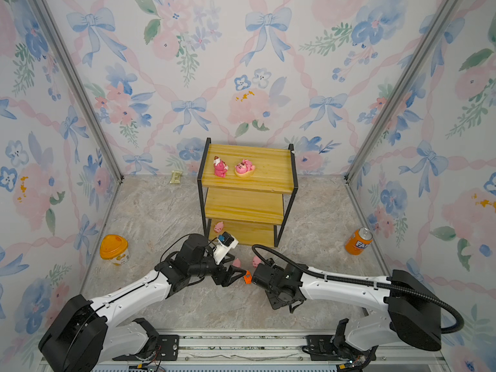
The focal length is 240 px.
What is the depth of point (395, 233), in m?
0.944
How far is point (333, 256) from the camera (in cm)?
95.4
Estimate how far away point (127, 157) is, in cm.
117.0
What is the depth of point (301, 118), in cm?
101.9
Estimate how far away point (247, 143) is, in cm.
110.7
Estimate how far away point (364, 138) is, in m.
1.082
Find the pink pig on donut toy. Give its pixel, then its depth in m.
(243, 169), 0.729 m
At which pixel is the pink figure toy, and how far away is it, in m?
(220, 168), 0.717 m
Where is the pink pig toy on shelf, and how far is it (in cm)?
(218, 227), 100.0 cm
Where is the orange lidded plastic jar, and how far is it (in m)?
(114, 248), 0.853 m
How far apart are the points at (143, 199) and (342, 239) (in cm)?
89.5
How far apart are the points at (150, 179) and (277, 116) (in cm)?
67.2
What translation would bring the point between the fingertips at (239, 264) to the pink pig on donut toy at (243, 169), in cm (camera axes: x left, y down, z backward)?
-0.8, -30.2, 5.5
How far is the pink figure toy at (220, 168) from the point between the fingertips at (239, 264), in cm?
31.7
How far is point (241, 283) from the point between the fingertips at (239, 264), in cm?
14.5
